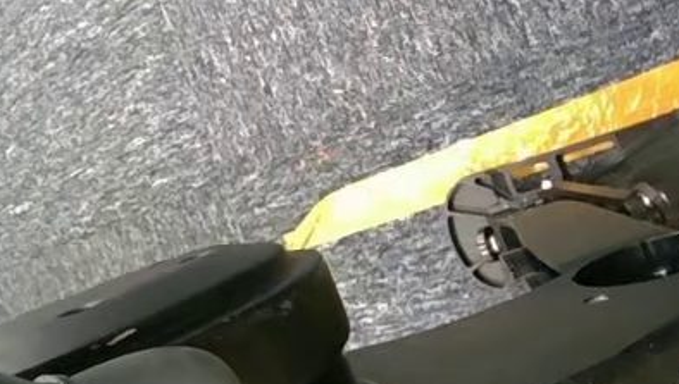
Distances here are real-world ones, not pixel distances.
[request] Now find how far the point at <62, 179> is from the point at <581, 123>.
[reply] About 0.337m
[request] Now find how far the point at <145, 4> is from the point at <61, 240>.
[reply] About 0.196m
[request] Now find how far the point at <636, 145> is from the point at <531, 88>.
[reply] About 0.043m
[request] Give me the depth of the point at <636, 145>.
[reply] About 0.289m
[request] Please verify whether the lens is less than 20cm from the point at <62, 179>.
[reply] No
